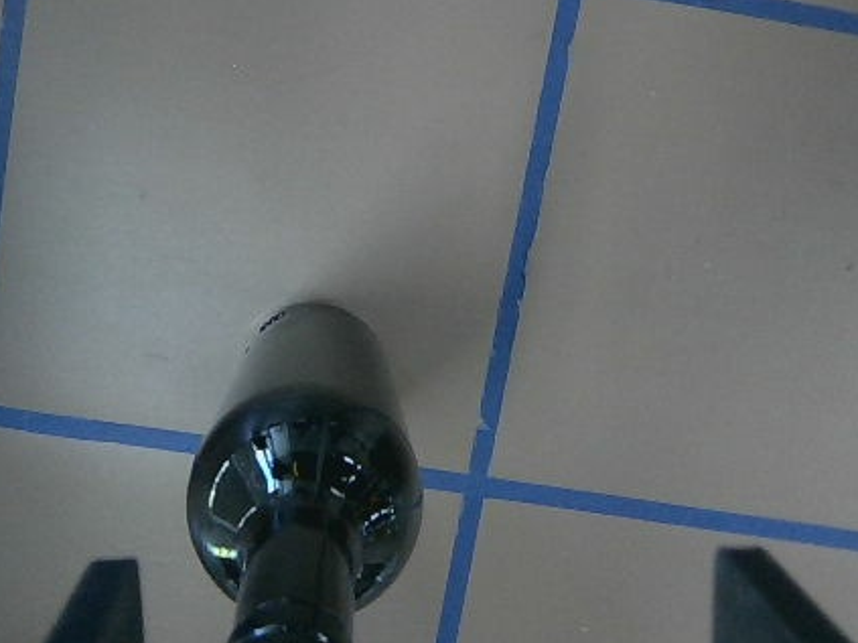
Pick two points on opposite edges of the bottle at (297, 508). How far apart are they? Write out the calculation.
Real size ≈ 7.0 cm
Opposite edges: (187, 508), (420, 508)
Apparent size = 420 − 187 = 233 px
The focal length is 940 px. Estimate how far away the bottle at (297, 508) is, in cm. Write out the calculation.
Distance from the camera = focal length × real size / apparent size = 940 × 7.0 / 233 = 28.2 cm
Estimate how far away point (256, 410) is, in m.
0.283
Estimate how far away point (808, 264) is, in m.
0.435
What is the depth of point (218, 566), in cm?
27.1
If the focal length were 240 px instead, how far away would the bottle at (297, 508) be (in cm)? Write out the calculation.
Distance from the camera = focal length × real size / apparent size = 240 × 7.0 / 233 = 7.2 cm
